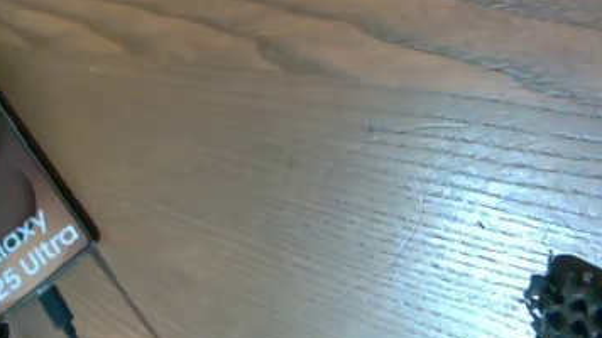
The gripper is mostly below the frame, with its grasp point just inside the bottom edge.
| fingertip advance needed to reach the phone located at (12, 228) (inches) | 8 |
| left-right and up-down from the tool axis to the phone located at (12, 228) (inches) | 6 to the left, 5 down |
